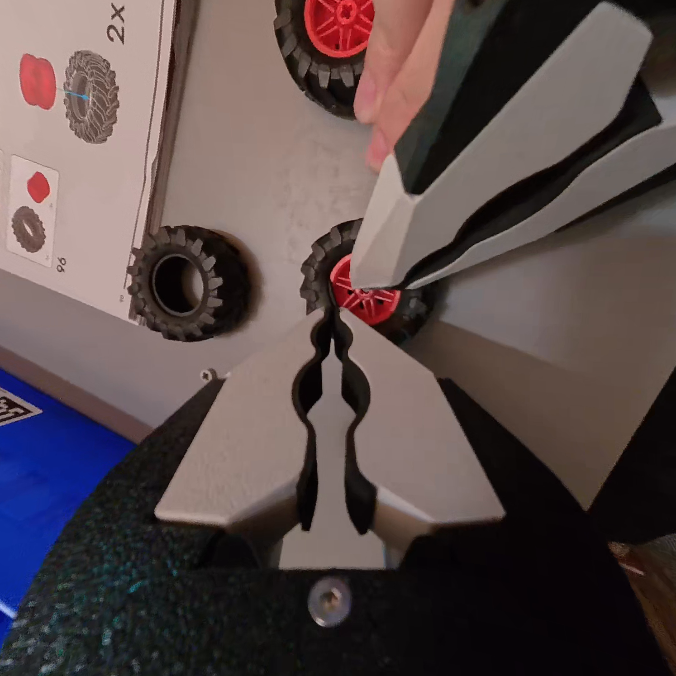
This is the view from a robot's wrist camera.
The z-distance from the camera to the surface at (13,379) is 23.4cm.
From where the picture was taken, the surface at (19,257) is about 21.7cm away.
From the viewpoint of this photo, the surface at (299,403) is 9.1cm away.
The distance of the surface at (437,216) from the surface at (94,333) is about 21.4cm.
